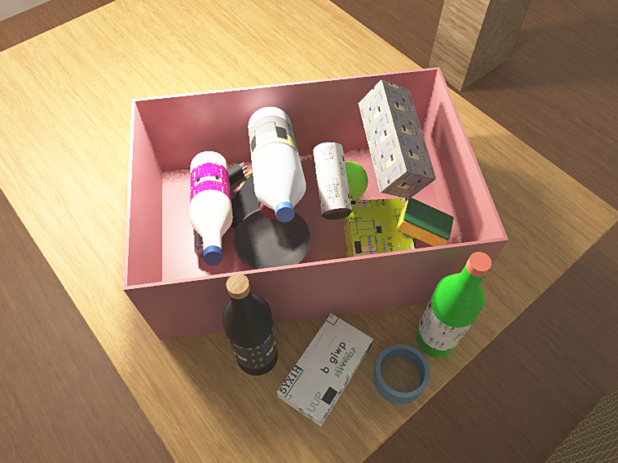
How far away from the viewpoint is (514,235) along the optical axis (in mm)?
1087

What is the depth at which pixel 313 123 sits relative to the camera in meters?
1.110

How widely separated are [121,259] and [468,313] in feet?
2.233

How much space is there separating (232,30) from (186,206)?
58.5 cm

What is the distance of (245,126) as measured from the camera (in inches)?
42.86

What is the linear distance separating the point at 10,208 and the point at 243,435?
1.475 meters

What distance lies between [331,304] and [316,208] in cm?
25.2

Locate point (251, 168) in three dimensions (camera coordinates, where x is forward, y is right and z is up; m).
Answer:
(1.176, -0.130, 0.141)

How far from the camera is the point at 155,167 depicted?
1.099 m

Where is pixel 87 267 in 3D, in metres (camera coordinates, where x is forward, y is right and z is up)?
(1.052, -0.445, -0.072)

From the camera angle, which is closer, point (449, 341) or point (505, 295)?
point (449, 341)

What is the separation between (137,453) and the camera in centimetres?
147.0

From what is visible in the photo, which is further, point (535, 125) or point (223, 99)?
point (535, 125)

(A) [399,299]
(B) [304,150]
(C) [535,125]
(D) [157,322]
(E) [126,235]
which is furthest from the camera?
(C) [535,125]

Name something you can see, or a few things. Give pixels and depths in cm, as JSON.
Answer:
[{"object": "box", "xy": [396, 141], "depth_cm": 91.3}, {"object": "can", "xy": [332, 180], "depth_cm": 91.0}, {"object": "bottle", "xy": [275, 162], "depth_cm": 87.5}]

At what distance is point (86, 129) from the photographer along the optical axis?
1.244 metres

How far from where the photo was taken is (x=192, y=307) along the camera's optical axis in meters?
0.874

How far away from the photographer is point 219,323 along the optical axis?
94.6 centimetres
